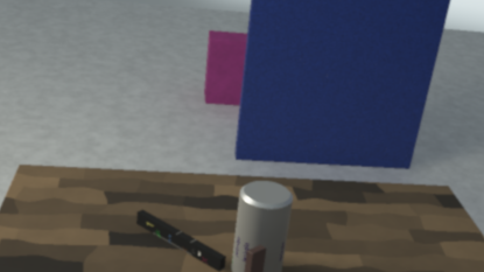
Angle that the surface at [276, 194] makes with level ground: 0°
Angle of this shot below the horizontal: 25°
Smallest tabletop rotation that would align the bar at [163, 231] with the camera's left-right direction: 39°
